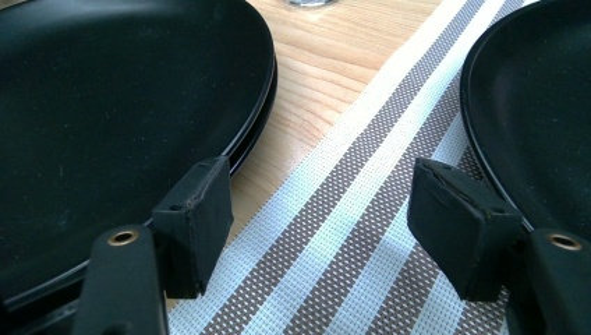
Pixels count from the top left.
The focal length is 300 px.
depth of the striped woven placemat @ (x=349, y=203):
0.130 metres
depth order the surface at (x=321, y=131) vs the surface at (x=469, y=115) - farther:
The surface at (x=321, y=131)
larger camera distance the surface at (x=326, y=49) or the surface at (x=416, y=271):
The surface at (x=326, y=49)
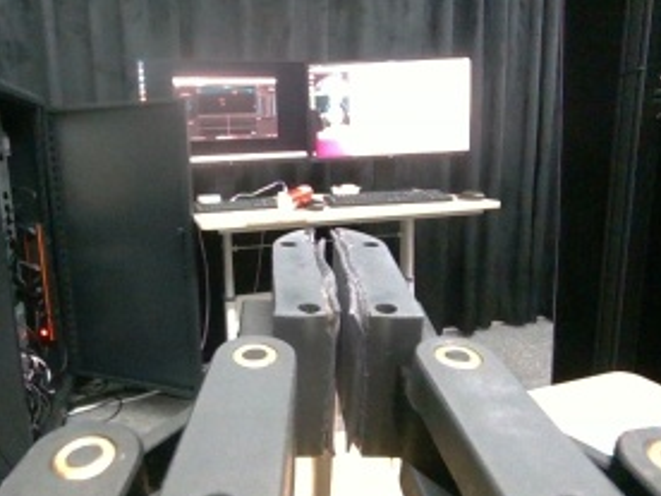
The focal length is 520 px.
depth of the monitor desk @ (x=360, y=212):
1.651 metres
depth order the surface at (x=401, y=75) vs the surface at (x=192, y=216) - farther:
The surface at (x=401, y=75)
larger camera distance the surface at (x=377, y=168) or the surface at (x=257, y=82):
The surface at (x=377, y=168)
